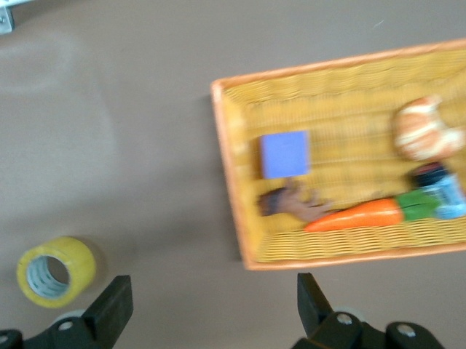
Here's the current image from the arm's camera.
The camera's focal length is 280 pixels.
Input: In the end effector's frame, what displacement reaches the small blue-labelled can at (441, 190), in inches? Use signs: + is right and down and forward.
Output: (12.3, -0.4, 9.4)
